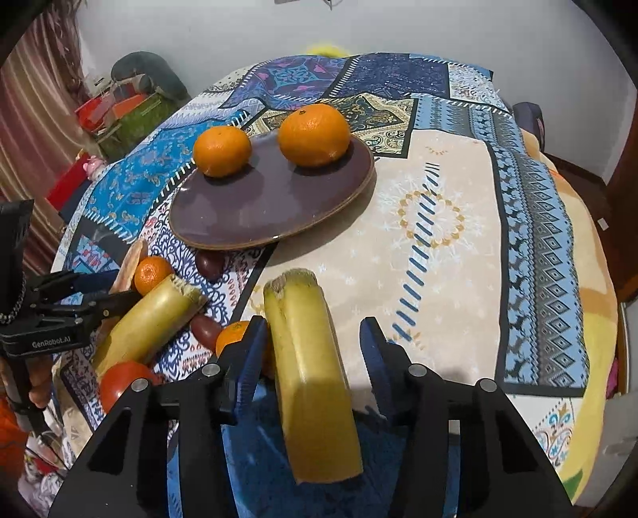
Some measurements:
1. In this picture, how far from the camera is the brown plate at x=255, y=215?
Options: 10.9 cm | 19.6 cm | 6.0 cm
19.6 cm
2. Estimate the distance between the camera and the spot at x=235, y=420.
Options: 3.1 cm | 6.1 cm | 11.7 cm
6.1 cm
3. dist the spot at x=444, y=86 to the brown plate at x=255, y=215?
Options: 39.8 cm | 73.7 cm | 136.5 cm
39.8 cm
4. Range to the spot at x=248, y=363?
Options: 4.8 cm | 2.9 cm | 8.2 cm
8.2 cm
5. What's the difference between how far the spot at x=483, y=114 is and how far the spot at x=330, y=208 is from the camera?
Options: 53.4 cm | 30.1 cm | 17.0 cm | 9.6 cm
9.6 cm
